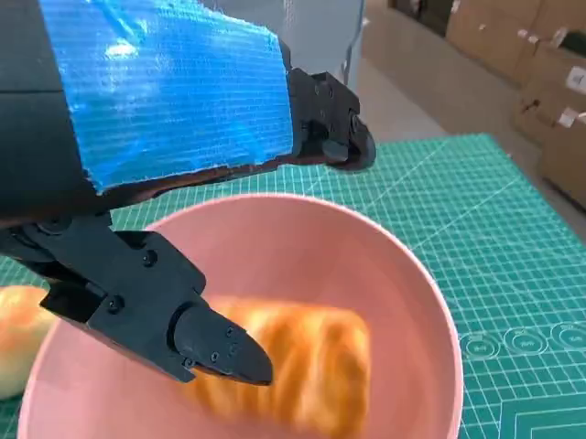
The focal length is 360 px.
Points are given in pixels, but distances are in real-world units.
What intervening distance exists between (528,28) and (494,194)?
5.242 feet

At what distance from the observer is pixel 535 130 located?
134.1 centimetres

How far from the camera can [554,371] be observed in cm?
23.7

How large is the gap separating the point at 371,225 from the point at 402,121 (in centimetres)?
147.4

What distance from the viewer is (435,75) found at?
1.842 metres

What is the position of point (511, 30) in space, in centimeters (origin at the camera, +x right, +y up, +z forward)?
(97.9, 85.3, 158.5)

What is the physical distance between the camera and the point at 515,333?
0.258m

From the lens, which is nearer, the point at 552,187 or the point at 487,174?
the point at 487,174

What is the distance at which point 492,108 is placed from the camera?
157.8cm

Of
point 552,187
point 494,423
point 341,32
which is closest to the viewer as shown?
point 494,423

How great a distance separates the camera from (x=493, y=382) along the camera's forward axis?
0.236m

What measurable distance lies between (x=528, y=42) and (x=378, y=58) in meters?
0.757

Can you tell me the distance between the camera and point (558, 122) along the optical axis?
123.4 cm

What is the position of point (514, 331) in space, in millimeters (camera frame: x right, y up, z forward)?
(162, -80, 260)

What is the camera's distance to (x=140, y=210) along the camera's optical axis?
1.260 ft

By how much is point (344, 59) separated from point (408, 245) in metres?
0.686

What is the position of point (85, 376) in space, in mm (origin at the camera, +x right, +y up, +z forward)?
(-103, -78, 178)

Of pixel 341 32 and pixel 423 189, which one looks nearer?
pixel 423 189

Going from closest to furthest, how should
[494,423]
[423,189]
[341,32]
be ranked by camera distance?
1. [494,423]
2. [423,189]
3. [341,32]

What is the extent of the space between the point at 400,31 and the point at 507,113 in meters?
1.136

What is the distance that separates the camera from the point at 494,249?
313 millimetres

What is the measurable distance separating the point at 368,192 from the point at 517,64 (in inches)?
66.01

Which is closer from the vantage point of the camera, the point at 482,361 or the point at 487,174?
the point at 482,361
